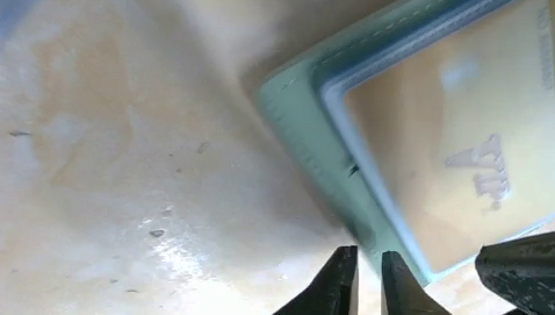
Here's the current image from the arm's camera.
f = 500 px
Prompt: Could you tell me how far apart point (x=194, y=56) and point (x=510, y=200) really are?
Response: 10.2 cm.

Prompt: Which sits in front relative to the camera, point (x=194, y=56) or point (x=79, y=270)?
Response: Point (x=194, y=56).

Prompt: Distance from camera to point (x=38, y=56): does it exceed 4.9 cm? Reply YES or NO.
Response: YES.

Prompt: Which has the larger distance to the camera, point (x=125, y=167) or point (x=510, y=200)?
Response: Point (x=510, y=200).

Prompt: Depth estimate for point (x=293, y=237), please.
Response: 14.6 cm.

